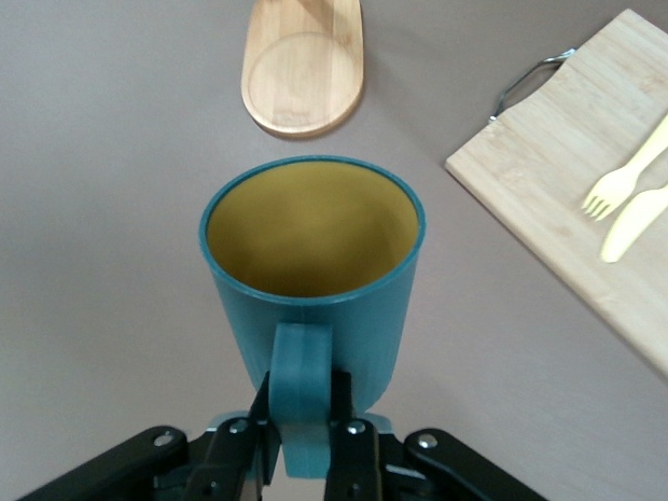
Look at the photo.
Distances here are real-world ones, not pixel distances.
the point at column 202, row 439–the point at column 528, row 323 distance	13 inches
Euclidean the point at column 595, row 399–the point at column 620, row 77	12 inches
depth reading for the point at column 3, row 153	20 inches
depth of the point at column 620, row 77	16 inches
